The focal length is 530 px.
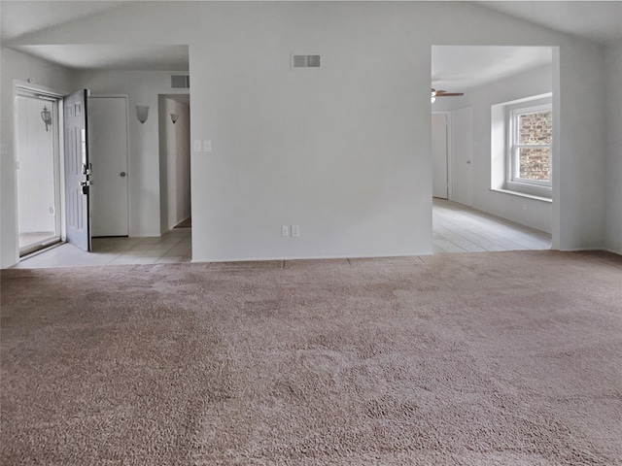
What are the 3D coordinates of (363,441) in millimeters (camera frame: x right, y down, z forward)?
(212, 834, 2109)

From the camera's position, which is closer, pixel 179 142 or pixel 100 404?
pixel 100 404

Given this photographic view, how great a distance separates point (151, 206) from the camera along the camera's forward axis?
774 cm

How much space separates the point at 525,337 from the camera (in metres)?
3.30

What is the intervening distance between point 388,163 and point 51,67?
4374 millimetres

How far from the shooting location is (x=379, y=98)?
5.75m

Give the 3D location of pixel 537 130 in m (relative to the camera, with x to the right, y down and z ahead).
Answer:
(3.65, -1.65, 8.48)

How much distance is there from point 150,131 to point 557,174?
5452 millimetres

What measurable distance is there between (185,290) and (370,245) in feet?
7.33

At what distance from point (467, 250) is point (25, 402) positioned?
16.4 ft

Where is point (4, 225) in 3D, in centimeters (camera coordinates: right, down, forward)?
(-327, -8, 562)

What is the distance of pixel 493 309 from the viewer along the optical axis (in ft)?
12.8

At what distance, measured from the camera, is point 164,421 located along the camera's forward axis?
2.28 meters

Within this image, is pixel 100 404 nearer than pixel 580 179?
Yes

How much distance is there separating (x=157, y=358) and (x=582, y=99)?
5.50m

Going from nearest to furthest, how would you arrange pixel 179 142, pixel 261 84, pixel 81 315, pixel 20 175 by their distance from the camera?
1. pixel 81 315
2. pixel 261 84
3. pixel 20 175
4. pixel 179 142

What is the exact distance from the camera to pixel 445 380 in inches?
106

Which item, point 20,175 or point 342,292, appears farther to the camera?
point 20,175

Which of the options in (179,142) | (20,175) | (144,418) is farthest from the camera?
(179,142)

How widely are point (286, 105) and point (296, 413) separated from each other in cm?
399

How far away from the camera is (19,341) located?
132 inches

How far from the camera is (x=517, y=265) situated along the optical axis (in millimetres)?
5395

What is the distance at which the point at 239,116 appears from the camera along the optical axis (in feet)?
18.6
